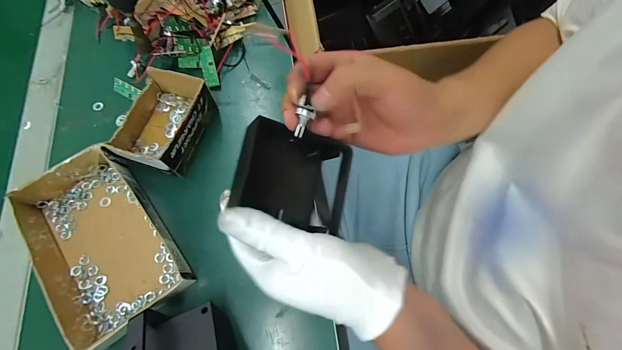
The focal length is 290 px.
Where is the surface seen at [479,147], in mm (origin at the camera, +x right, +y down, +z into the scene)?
(176, -29, 308)

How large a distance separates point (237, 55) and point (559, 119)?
1.163 feet

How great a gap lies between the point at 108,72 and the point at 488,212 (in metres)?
0.474

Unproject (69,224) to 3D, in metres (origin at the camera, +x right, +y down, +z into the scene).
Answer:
(-0.257, 0.052, 0.314)

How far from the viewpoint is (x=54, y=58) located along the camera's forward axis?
390 mm

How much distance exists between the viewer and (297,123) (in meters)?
0.226

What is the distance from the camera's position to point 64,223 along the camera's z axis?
12.34 inches

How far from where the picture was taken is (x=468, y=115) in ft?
0.871

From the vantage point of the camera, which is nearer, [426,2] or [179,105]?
[179,105]

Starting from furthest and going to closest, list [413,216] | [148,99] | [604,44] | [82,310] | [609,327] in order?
[413,216], [148,99], [82,310], [604,44], [609,327]

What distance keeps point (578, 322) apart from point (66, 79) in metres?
0.578

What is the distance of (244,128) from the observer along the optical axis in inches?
14.15

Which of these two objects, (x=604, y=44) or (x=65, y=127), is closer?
(x=604, y=44)

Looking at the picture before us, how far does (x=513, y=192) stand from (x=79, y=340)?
40.3cm

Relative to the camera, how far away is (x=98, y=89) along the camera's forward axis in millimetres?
376

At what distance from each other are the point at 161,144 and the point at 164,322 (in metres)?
0.193

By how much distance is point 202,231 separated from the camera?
314mm

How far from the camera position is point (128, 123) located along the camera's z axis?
13.06 inches

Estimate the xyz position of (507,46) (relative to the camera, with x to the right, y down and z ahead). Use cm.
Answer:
(21.5, -14.1, 32.2)

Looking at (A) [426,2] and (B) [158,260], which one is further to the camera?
(A) [426,2]

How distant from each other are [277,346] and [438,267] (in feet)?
0.607

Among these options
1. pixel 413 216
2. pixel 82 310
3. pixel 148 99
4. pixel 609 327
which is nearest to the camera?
pixel 609 327

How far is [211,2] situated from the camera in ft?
1.247
